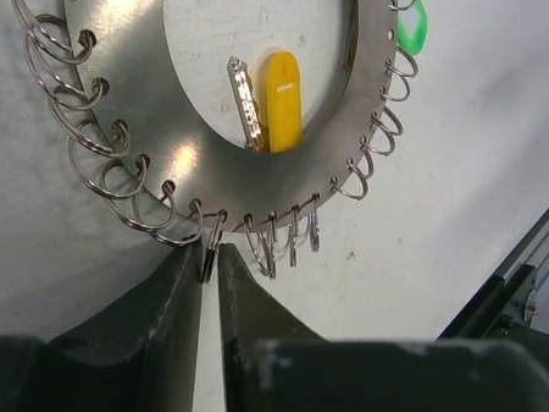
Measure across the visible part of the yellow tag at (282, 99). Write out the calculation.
True span ≈ 3.2 cm
Endpoints: (280, 53), (286, 149)
Apparent span = √((286 - 280)² + (149 - 53)²) = 96 px
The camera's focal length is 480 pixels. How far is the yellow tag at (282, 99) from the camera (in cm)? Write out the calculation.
Distance = focal length × true span / apparent span = 480 × 3.2 / 96 = 16.0 cm
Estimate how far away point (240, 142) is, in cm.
15.9
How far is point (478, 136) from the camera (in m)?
0.300
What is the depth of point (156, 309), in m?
0.091
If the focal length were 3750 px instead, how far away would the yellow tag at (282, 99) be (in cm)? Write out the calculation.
Distance = focal length × true span / apparent span = 3750 × 3.2 / 96 = 125.0 cm
